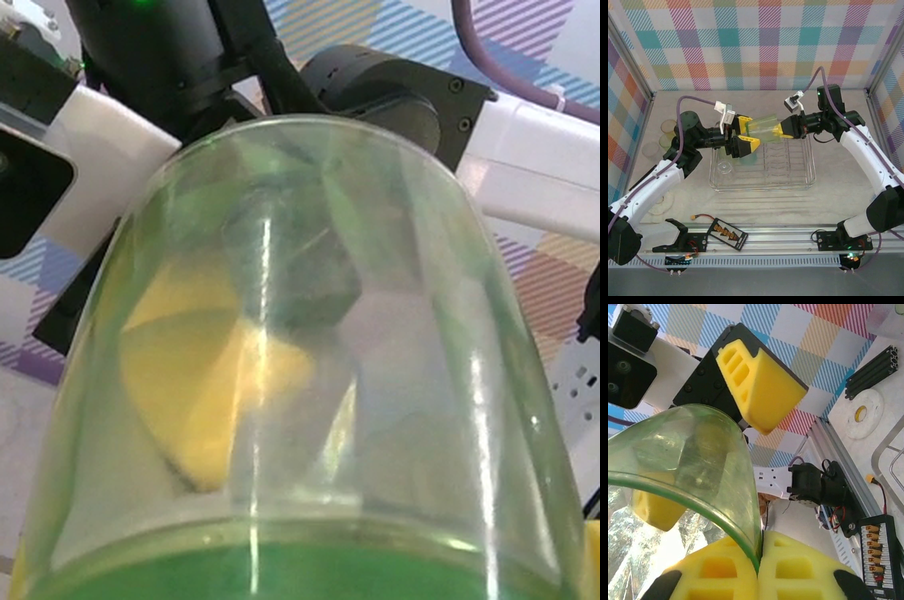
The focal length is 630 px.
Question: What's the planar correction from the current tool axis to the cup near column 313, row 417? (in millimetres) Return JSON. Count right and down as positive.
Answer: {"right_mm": 3, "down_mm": -38}

